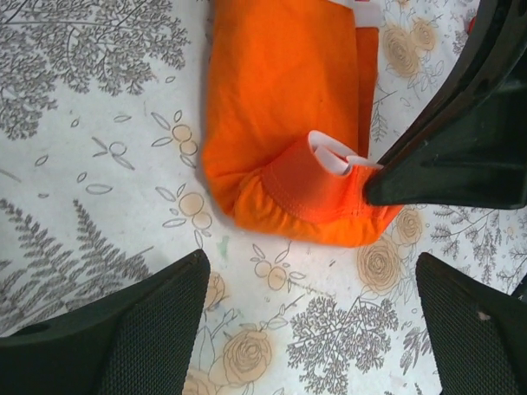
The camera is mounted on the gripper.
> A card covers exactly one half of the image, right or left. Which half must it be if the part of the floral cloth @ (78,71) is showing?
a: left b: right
b
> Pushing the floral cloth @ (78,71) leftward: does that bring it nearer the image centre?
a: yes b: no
b
